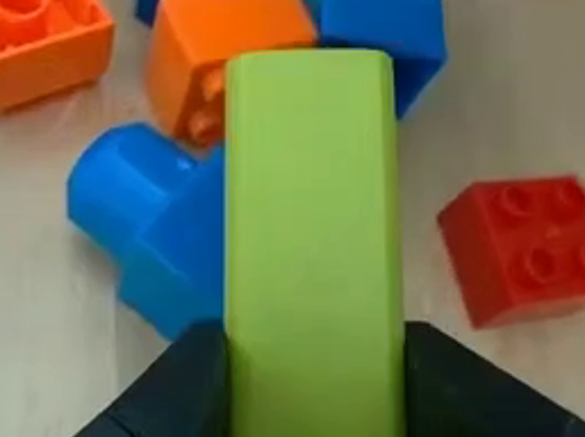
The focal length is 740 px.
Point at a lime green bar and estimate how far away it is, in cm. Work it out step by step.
Position in the image: (312, 253)
Opposite edges: (229, 336), (402, 329)
Size in pixels = sqrt((402 - 229)^2 + (336 - 329)^2) = 173 px
Actual size ≈ 2.3 cm
Distance = focal length * actual size / size in pixels = 740 * 2.3 / 173 = 9.8 cm
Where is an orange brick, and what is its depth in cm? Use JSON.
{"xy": [23, 17], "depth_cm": 16.1}
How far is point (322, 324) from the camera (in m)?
0.096
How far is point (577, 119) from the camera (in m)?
0.220
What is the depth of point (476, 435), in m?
0.076
